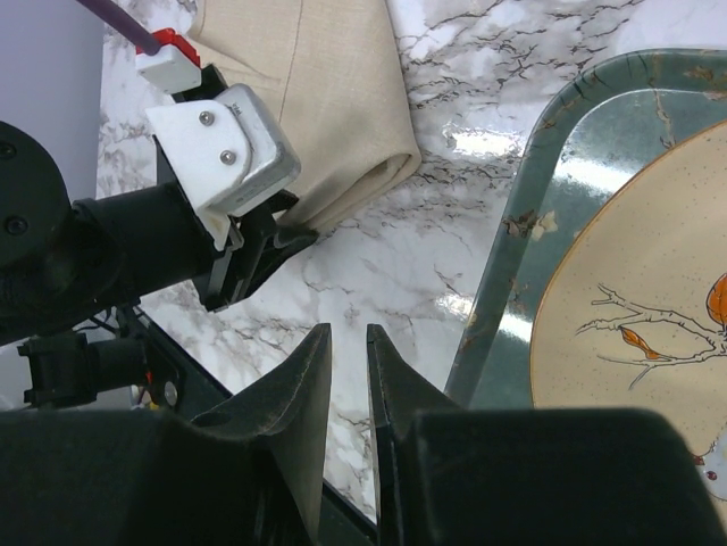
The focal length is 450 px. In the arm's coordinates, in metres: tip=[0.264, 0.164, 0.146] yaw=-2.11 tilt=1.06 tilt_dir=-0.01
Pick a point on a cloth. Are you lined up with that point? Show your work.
Cloth: pixel (319, 59)
Where the gripper would land if lowered vertically: (511, 307)
Gap right in the image ≈ -0.149 m
Gap up in the image ≈ 0.180 m
Image right, in the arm's axes = (cos(yaw), sin(yaw)) = (cos(-2.11), sin(-2.11)) = (-0.513, -0.858)
Image up, in the arm's axes = (-sin(yaw), cos(yaw)) = (0.858, -0.513)
Move = gap right * image right + gap up * image up = -0.149 * (-0.513, -0.858) + 0.180 * (0.858, -0.513) = (0.231, 0.036) m
Target = tip + move = (0.264, 0.164) + (0.231, 0.036) = (0.495, 0.200) m
Length of the move = sqrt(0.231^2 + 0.036^2) = 0.234 m
Lined up (within 0.02 m)? 0.234 >= 0.02, so no
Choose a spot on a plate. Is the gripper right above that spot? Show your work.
Plate: pixel (629, 330)
Where the gripper would land if lowered vertically: (511, 307)
Gap right in the image ≈ 0.060 m
Gap up in the image ≈ -0.006 m
Image right, in the arm's axes = (cos(yaw), sin(yaw)) = (cos(-2.11), sin(-2.11)) = (-0.513, -0.858)
Image up, in the arm's axes = (-sin(yaw), cos(yaw)) = (0.858, -0.513)
Move = gap right * image right + gap up * image up = 0.060 * (-0.513, -0.858) + (-0.006) * (0.858, -0.513) = (-0.036, -0.048) m
Target = tip + move = (0.264, 0.164) + (-0.036, -0.048) = (0.228, 0.116) m
Length of the move = sqrt((-0.036)^2 + (-0.048)^2) = 0.060 m
Lined up (within 0.02 m)? 0.060 >= 0.02, so no
